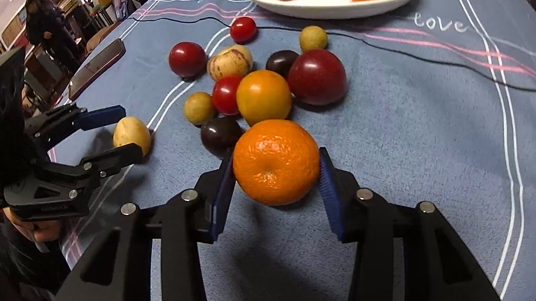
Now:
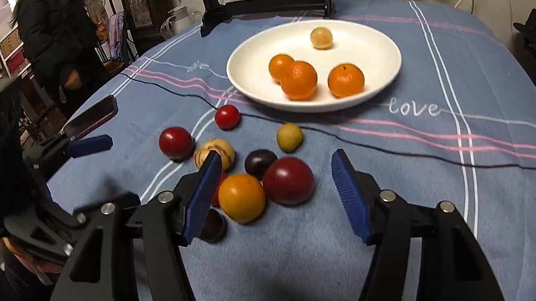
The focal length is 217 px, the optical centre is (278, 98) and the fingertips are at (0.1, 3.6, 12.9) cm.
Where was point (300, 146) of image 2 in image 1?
[325, 50]
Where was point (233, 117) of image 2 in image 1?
[250, 28]
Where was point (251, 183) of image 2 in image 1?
[275, 77]
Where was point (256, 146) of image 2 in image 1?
[276, 54]
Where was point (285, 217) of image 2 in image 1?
[315, 123]
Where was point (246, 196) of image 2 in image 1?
[269, 92]
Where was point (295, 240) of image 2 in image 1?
[329, 148]
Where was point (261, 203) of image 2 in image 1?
[287, 103]
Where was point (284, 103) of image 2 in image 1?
[304, 7]
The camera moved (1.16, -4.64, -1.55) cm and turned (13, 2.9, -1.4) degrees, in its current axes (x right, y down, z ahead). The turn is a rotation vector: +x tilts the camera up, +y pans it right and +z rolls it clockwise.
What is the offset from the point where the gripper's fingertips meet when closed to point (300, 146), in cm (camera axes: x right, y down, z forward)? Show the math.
Match in image 1: (325, 50)
Lens distortion: small
Without the rotation = (325, 50) rotated by (-13, -2.9, 1.4) degrees = (313, 101)
Disparity in y = 101 − 146 = -45 px
Pixels from centre = 101 − 98 = 3 px
Depth = (focal length × move down − pixels from centre × move ahead) ÷ disparity = (217 × (-4.64) − 3 × (-1.55)) ÷ (-45) = (-1006.88 − (-4.65)) ÷ (-45) = -1002.23 ÷ (-45) = 22.3 cm
Right of the camera = (x − centre x) × depth ÷ focal length = (300 − 278) × 22.3 ÷ 217 = 2.3 cm
Down from the camera = (y − centre y) × depth ÷ focal length = (146 − 98) × 22.3 ÷ 217 = 4.9 cm
From the fingertips = (right, down, depth) − fingertips = (2.3, 4.9, 22.3) − (0.1, 3.6, 12.9) = (2.2, 1.3, 9.4) cm
Between the fingers? no
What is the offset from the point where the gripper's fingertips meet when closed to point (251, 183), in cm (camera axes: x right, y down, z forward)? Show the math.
Match in image 1: (275, 77)
Lens distortion: too large to triangulate
Estimated depth ≈ 15.5 cm
Right of the camera ≈ -2.0 cm
Down from the camera ≈ 6.4 cm
From the fingertips = (right, down, depth) − fingertips = (-2.0, 6.4, 15.5) − (0.1, 3.6, 12.9) = (-2.1, 2.8, 2.6) cm
Between the fingers? no
